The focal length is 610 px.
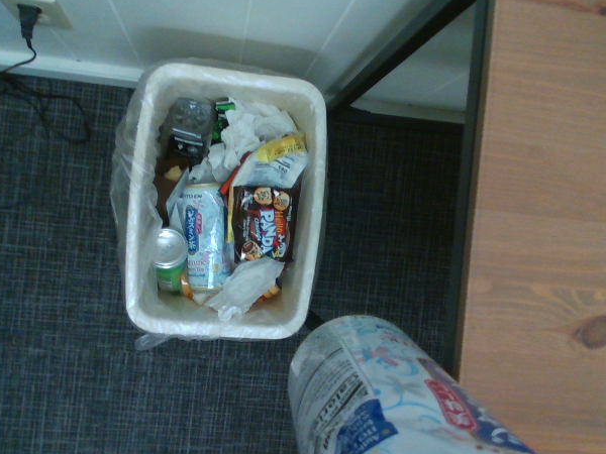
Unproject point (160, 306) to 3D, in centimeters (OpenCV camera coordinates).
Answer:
(-17.2, 9.6, 73.9)

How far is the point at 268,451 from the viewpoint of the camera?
115.5cm

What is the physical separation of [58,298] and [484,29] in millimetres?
906

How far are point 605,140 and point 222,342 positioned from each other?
2.754 ft

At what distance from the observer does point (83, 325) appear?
3.565 feet

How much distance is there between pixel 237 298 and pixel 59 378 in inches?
19.63

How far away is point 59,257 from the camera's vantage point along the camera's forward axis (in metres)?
1.077

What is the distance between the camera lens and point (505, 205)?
397mm

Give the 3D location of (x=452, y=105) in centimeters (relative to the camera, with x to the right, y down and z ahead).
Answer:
(25.4, -20.6, 104.0)

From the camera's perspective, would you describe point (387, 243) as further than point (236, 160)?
Yes

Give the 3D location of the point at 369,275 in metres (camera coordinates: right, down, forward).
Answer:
(0.126, 0.093, 1.164)

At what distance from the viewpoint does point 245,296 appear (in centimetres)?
77.9

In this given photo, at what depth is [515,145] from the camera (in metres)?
0.397

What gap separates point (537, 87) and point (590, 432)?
0.758ft

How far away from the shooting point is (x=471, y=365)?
396mm

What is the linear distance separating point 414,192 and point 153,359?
57.4cm

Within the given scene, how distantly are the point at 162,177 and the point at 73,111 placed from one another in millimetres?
382

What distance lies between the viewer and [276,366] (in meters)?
1.146

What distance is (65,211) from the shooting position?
42.33 inches

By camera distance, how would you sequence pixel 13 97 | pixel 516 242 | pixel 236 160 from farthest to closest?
pixel 13 97 → pixel 236 160 → pixel 516 242

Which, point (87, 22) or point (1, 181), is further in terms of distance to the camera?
point (1, 181)

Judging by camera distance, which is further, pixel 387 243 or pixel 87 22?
pixel 387 243

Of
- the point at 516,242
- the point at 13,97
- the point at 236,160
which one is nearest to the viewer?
the point at 516,242
